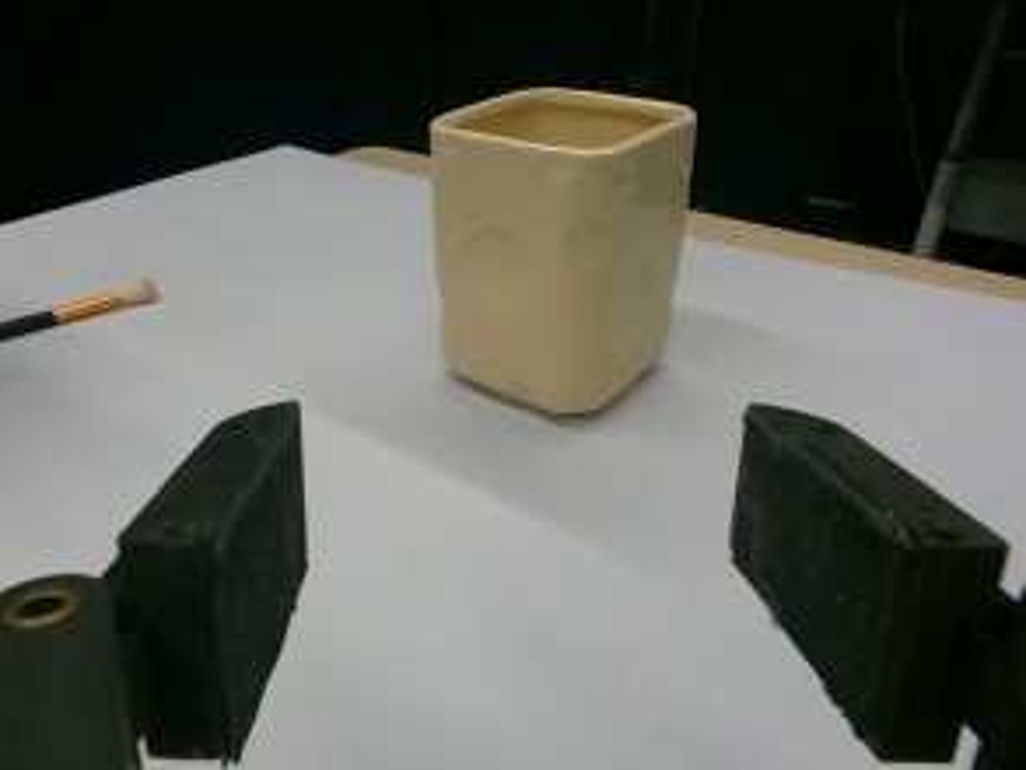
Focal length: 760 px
Q1. How broad is the cup?
A: 2 inches B: 4 inches
A1. B

Q2. Report the depth value at the makeup brush.
A: 6 inches B: 16 inches C: 8 inches D: 11 inches
A2. B

Q3. Out of the cup and the brush handle, which is closer in?
A: the brush handle B: the cup
A3. B

